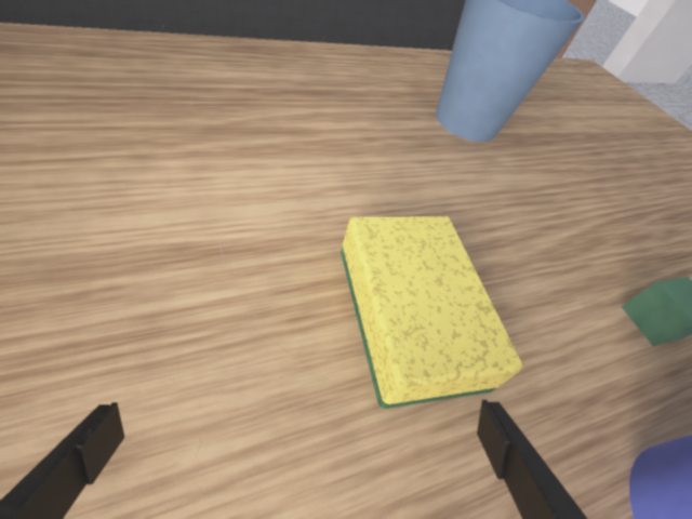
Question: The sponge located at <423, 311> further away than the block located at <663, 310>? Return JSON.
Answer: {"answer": false}

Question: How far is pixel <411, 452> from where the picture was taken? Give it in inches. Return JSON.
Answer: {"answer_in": 6.5}

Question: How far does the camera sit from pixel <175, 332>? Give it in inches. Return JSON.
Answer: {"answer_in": 7.0}

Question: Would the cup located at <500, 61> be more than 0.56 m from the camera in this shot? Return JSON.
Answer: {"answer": false}

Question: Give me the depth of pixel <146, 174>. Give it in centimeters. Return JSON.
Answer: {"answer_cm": 23.7}

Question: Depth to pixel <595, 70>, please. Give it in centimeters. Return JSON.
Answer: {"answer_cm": 53.0}

